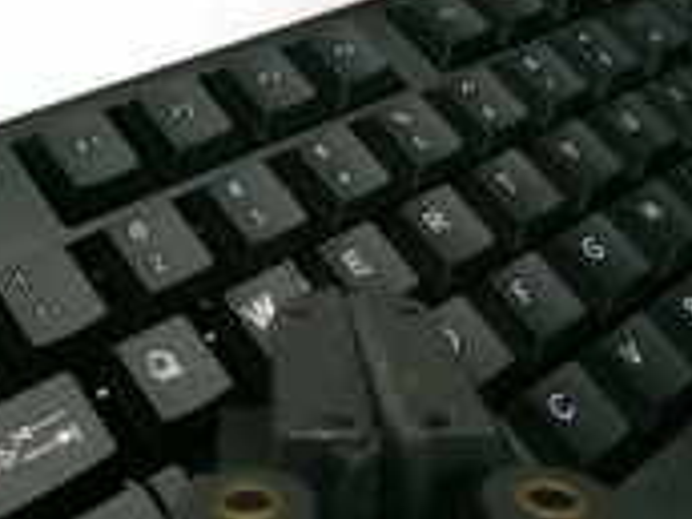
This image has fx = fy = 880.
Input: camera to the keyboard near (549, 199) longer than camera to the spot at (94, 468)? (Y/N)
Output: Y
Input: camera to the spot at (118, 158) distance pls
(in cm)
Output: 14.2 centimeters
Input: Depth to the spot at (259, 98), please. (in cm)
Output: 15.8 centimeters
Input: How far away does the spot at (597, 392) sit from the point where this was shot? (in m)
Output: 0.145 meters
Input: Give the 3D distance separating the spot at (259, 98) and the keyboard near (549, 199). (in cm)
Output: 5.6 centimeters
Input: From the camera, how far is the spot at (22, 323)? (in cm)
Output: 12.1 centimeters
